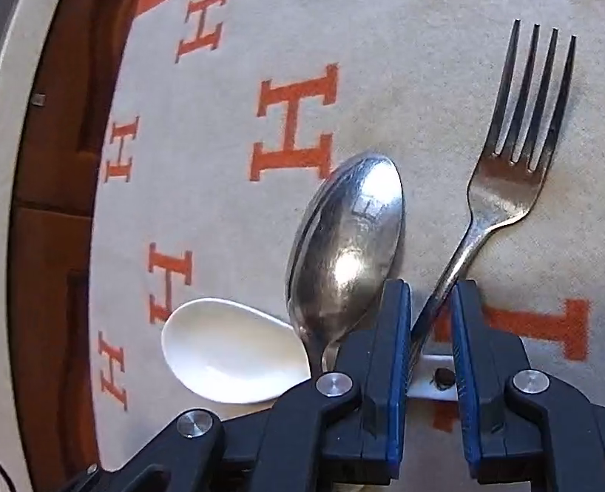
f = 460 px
**Question:** Depth to the spot at pixel (332, 42), please.
**Answer:** Roughly 15 centimetres

**Question:** distance from camera to the spot at pixel (424, 280)?
**Answer:** Roughly 12 centimetres

**Question:** How far does the camera sit from the spot at pixel (469, 57)?
**Answer:** Roughly 11 centimetres

**Question:** Where along the depth axis is the spot at pixel (169, 207), counting from the camera?
**Answer:** Roughly 22 centimetres

**Question:** Guess how far the spot at pixel (468, 257) is from the lens.
**Answer:** Roughly 11 centimetres

**Question:** From this vantage point, how far off is the spot at pixel (157, 132)?
**Answer:** Roughly 23 centimetres

**Question:** So how far away from us is the spot at pixel (350, 287) in this picture?
**Answer:** Roughly 12 centimetres

**Question:** The spot at pixel (469, 57) is how far from the spot at pixel (332, 42)?
**Answer:** Roughly 6 centimetres

